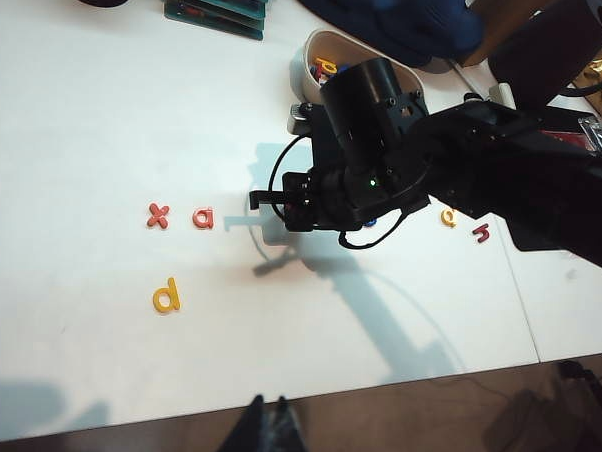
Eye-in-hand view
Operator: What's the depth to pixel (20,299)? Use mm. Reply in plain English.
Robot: Pixel (20,299) appears at a camera distance of 398 mm.
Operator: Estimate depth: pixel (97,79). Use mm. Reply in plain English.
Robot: The camera's distance to pixel (97,79) comes out to 509 mm.
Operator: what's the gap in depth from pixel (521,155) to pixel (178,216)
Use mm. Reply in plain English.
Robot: From the camera, pixel (178,216) is more distant than pixel (521,155) by 227 mm.
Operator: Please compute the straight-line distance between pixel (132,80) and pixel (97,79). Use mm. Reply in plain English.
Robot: The estimated distance from pixel (97,79) to pixel (132,80) is 36 mm.
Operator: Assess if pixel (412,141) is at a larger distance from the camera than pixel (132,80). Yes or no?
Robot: no
